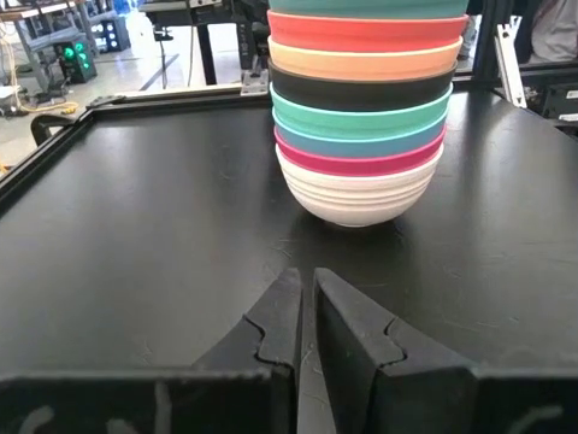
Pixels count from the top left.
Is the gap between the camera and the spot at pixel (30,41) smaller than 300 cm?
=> no
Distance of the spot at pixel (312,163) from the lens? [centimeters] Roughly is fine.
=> 31 cm
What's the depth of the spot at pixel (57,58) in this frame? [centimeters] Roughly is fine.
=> 478 cm
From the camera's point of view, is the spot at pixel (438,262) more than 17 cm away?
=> yes
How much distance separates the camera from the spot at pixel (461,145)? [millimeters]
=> 516 mm
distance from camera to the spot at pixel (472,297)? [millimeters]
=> 296 mm
